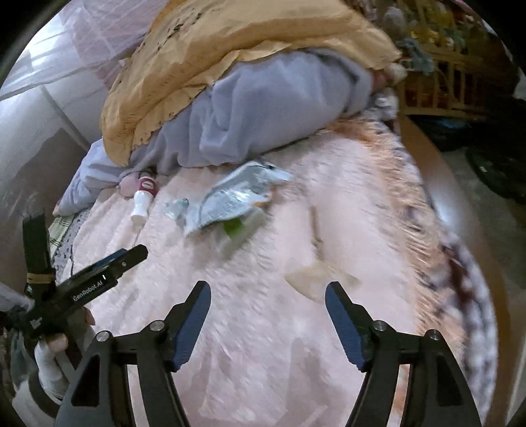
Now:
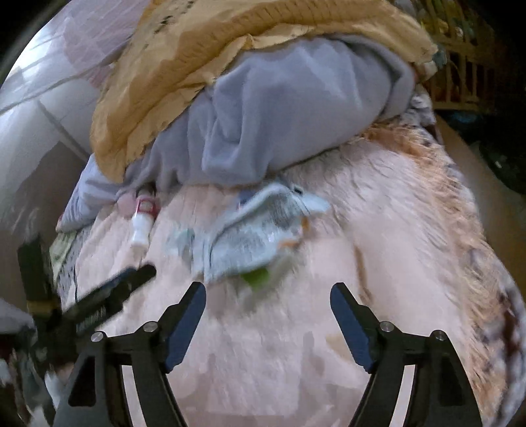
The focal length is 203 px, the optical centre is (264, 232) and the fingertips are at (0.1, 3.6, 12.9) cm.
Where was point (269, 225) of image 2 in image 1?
[246, 190]
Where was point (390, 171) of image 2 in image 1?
[344, 152]
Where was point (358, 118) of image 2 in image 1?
[322, 114]
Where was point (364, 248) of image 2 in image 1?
[319, 208]
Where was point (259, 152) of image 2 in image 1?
[243, 138]
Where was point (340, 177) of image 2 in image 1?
[304, 158]
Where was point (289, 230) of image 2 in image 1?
[261, 194]
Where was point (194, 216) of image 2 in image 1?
[189, 191]
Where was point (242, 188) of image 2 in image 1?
[229, 168]
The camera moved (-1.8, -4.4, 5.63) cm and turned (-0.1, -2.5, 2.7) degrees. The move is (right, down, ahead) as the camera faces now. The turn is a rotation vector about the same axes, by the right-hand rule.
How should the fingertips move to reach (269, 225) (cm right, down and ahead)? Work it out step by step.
Match in image 1: (246, 190)
Lens distortion: small
With the camera's turn undone = (246, 190) rotated by (0.1, 2.5, -2.7) degrees = (253, 190)
Parallax in y = 190 - 225 = -35 px
Pixels from centre = 190 - 232 = -42 px
Depth = (focal length * move down - pixels from centre * move ahead) / parallax = (203 * (-4.4) - (-42) * 5.63) / (-35) = (-893.2 - (-236.46)) / (-35) = -656.74 / (-35) = 18.8 cm
Right of the camera = (x - centre x) * depth / focal length = (269 - 264) * 18.8 / 203 = 0.5 cm
Down from the camera = (y - centre y) * depth / focal length = (225 - 232) * 18.8 / 203 = -0.6 cm
Offset = (right, down, depth) - fingertips = (0.5, -0.6, 18.8) - (0.1, 3.6, 12.9) = (0.4, -4.2, 5.9) cm
Between the fingers? no
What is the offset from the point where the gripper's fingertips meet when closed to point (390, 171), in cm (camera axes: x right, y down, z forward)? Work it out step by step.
Match in image 1: (344, 152)
Lens distortion: too large to triangulate
Depth ≈ 16.1 cm
Right of the camera ≈ 12.1 cm
Down from the camera ≈ -5.9 cm
Offset = (right, down, depth) - fingertips = (12.1, -5.9, 16.1) - (0.1, 3.6, 12.9) = (12.0, -9.5, 3.2) cm
Between the fingers? no
